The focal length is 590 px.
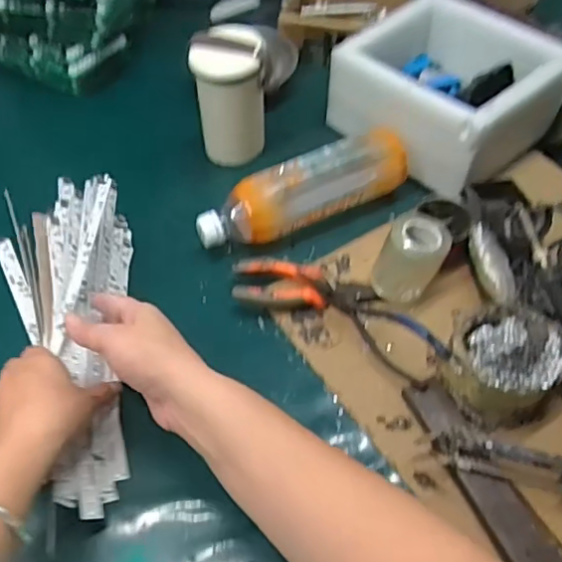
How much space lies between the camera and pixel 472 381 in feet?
1.52

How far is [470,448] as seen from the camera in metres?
0.45

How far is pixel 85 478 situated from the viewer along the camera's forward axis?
431 millimetres

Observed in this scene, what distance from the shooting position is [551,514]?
0.45m

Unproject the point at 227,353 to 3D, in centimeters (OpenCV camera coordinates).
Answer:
(-5.1, 6.9, 54.3)

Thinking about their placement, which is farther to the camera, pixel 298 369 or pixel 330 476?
pixel 298 369

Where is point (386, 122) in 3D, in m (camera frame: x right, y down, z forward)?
(0.104, -0.158, 0.637)

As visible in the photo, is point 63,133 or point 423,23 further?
point 63,133

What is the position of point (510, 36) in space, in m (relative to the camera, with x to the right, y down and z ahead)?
(0.233, -0.249, 0.672)

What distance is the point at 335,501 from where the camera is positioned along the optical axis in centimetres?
33.6

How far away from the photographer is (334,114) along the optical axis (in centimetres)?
69.8

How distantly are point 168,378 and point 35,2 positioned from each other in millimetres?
553

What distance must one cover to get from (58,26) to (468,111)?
1.593ft

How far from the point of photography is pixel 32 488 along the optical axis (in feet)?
1.15

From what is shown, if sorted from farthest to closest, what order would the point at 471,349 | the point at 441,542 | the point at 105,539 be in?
the point at 471,349
the point at 105,539
the point at 441,542

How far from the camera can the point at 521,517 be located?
1.411ft

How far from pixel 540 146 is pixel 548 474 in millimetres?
377

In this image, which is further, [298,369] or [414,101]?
[414,101]

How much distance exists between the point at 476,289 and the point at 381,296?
0.09 m

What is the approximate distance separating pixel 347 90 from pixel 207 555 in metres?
0.49

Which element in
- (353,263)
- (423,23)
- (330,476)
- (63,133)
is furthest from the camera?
(63,133)

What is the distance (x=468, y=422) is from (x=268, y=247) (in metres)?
0.26

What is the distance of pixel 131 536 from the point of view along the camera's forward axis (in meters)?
0.43
